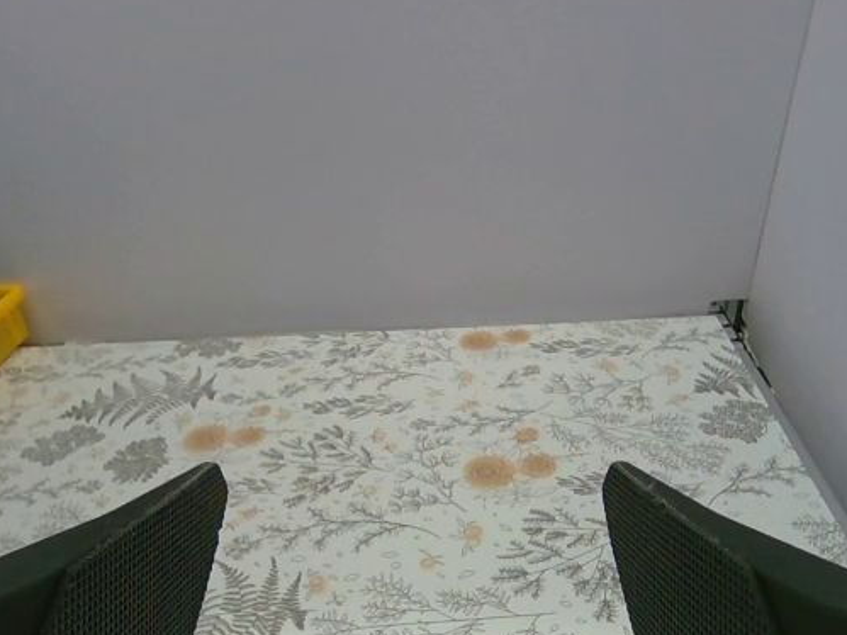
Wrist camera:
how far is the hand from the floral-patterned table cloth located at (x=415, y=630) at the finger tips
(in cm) 30.5
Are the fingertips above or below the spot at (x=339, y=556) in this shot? above
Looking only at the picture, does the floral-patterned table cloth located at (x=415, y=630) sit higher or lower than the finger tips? lower
